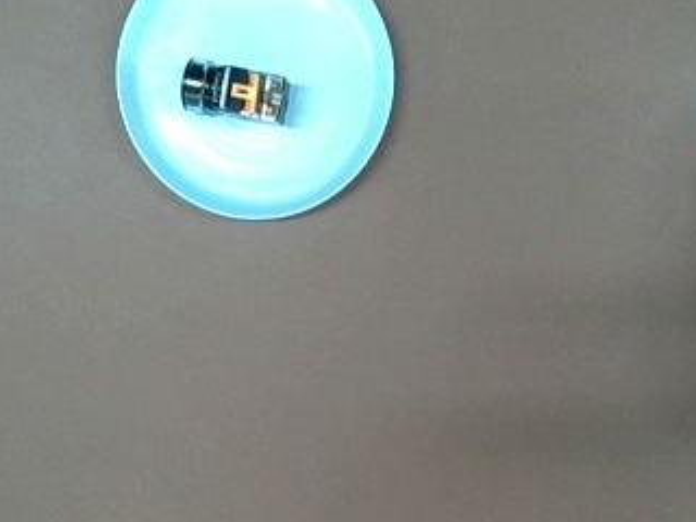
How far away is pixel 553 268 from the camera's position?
595mm

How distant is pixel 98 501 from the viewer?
61.6 centimetres

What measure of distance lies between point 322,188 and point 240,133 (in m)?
0.068

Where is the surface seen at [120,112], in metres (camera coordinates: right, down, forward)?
(-0.157, -0.102, 0.598)

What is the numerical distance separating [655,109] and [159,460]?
0.431 metres

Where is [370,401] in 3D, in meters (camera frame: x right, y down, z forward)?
(0.017, 0.102, 0.605)

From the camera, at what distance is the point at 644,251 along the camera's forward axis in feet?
1.944

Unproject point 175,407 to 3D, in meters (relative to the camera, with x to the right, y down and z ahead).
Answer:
(-0.126, 0.107, 0.610)

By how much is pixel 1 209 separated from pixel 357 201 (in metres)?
0.252

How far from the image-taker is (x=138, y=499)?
0.615 m

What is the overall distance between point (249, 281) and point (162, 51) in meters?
0.166

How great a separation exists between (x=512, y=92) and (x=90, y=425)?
38.3 centimetres

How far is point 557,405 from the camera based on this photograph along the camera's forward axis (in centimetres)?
60.1

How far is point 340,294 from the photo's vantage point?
601 millimetres

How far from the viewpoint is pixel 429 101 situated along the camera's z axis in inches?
23.26

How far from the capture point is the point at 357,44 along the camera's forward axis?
583mm

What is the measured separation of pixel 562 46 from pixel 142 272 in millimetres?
331

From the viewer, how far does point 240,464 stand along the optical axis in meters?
0.611
